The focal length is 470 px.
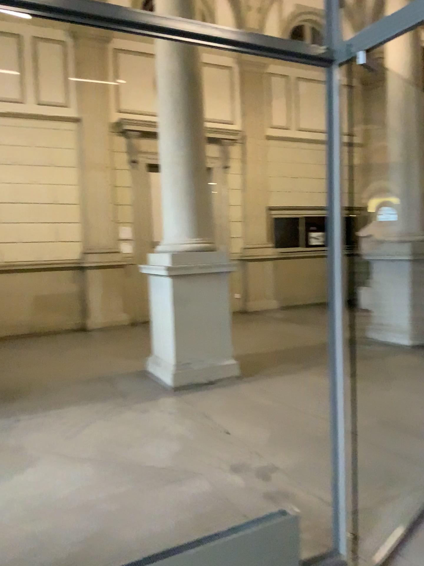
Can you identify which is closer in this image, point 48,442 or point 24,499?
point 24,499

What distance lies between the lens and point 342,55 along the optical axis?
2014 mm

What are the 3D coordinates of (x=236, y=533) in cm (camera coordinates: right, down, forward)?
(9, 97, 182)

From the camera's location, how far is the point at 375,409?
417cm

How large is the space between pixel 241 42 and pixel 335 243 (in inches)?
35.7

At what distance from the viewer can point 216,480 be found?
3.05 meters

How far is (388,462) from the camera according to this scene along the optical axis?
3.20 m

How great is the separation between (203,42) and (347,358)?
4.82 feet

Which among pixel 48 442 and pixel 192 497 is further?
pixel 48 442

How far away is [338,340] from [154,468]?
5.79ft

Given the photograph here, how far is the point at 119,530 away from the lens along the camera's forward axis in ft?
8.31

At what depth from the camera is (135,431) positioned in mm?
3902

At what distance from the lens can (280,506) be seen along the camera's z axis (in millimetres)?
2713

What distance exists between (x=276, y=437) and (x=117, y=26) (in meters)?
3.03

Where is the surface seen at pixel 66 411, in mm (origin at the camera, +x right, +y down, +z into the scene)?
(-1365, 1208, 4375)

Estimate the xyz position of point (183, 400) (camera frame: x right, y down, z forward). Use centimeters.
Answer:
(-29, 117, 463)

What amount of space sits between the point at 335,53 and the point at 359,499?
238 cm

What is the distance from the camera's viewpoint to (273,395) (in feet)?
15.2

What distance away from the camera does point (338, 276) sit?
6.83ft

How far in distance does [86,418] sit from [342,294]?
2953 millimetres
